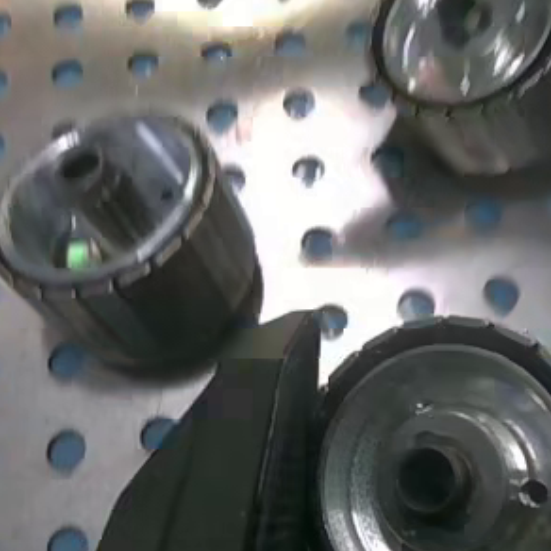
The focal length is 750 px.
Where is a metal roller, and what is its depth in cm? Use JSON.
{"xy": [123, 234], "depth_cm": 10.7}
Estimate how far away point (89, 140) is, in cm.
11.6
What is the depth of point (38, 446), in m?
0.121
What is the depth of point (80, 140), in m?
0.115
